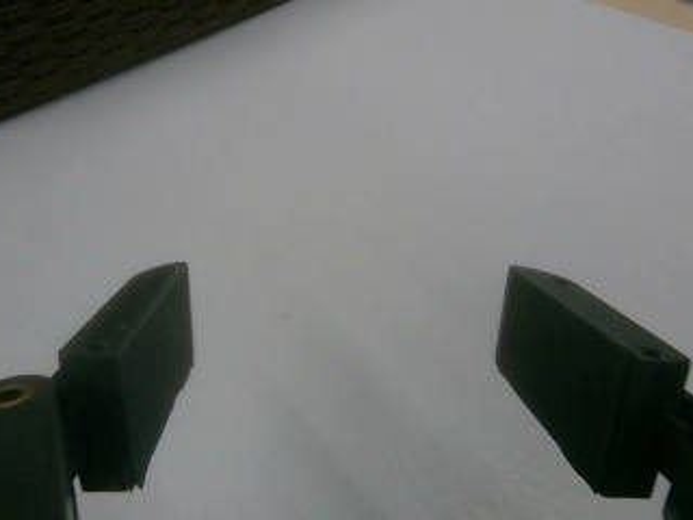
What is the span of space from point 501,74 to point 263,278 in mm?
229

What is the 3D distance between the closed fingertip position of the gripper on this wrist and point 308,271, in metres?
0.117

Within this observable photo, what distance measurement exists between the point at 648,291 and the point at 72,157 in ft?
1.057

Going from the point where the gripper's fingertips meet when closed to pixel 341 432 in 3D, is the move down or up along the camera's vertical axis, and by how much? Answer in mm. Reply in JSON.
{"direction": "down", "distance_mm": 60}

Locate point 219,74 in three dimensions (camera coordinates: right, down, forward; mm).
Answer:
(-93, -136, 338)

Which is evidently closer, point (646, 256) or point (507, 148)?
point (646, 256)

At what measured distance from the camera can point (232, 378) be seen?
194mm

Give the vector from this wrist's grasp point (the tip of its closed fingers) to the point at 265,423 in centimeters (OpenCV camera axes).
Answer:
(-3.0, 5.8, 7.0)

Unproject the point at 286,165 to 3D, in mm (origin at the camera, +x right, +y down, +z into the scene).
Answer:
(-36, -56, 277)

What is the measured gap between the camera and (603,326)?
0.079 m

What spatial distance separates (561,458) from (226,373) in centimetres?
13.2

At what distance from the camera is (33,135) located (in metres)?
0.293

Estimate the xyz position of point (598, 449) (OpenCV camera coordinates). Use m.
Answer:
(0.040, 0.030, 0.078)

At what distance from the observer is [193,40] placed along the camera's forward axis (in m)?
0.368

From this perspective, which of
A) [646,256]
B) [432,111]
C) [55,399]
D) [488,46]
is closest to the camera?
[55,399]

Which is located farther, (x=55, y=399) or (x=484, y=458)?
(x=484, y=458)

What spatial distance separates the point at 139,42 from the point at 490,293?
30.3cm

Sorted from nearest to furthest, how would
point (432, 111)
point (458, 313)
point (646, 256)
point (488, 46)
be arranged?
point (458, 313) < point (646, 256) < point (432, 111) < point (488, 46)

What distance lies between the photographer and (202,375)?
194 mm

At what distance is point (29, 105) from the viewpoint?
0.310 metres

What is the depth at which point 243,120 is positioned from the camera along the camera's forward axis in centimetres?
30.3

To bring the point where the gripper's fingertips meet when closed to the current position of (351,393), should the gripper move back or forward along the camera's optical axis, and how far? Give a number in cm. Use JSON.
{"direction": "forward", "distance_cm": 7.9}

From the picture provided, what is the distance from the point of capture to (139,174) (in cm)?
27.0

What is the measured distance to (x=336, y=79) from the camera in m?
0.333

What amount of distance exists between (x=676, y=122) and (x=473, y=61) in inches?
5.16

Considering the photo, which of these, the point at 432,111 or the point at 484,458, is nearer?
the point at 484,458

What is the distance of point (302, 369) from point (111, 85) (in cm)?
26.7
